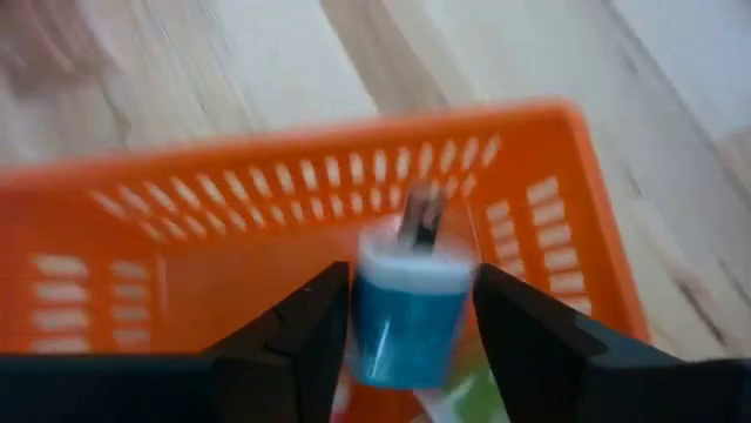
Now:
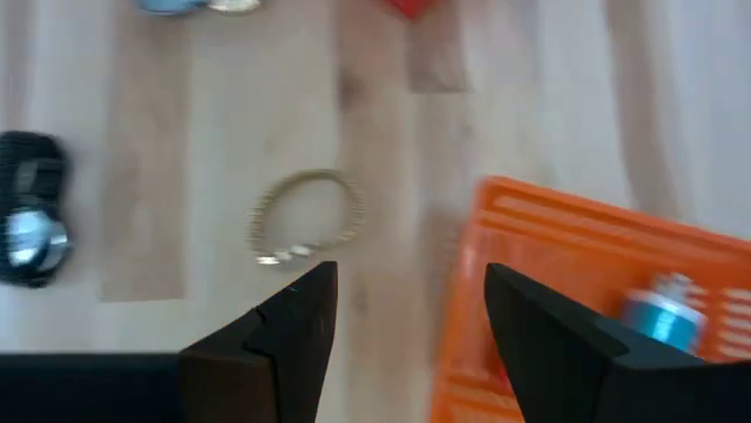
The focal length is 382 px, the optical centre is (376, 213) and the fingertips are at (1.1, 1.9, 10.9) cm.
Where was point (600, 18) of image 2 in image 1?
out of view
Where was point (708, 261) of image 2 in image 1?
[469, 163]
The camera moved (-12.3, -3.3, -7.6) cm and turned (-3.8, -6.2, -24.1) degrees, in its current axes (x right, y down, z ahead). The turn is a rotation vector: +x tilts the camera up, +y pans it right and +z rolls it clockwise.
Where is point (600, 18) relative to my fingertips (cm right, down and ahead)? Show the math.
Match in image 1: out of view, so can't triangulate
Depth ≈ 24.4 cm
Right of the camera ≈ 14.5 cm
Down from the camera ≈ -12.7 cm
From the fingertips = (right, down, depth) − fingertips = (14.5, -12.7, 24.4) − (1.1, 1.9, 10.9) = (13.4, -14.6, 13.5) cm
Between the fingers? no
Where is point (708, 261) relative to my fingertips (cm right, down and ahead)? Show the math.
Match in image 1: (469, 163)
Lens distortion: small
Without the rotation = (469, 163) rotated by (3.8, 6.2, 24.1) degrees = (532, 189)
Parallax in x = 532 − 708 = -176 px
Pixels from centre = 532 − 376 = 156 px
Depth = (focal length × move right − pixels from centre × move ahead) ÷ parallax = (382 × (-12.3) − 156 × (-7.6)) ÷ (-176) = (-4698.6 − (-1185.6)) ÷ (-176) = -3513 ÷ (-176) = 20.0 cm
Right of the camera ≈ 17.6 cm
Down from the camera ≈ 2.5 cm
From the fingertips = (right, down, depth) − fingertips = (17.6, 2.5, 20.0) − (1.1, 1.9, 10.9) = (16.5, 0.6, 9.1) cm
Between the fingers? no
